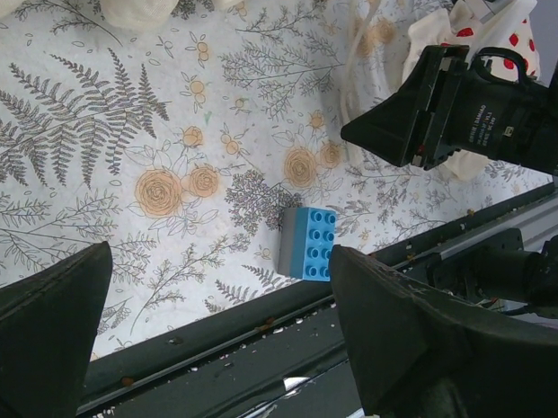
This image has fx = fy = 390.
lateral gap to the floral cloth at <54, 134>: 12.5 cm left
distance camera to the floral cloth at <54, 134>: 28.3 cm
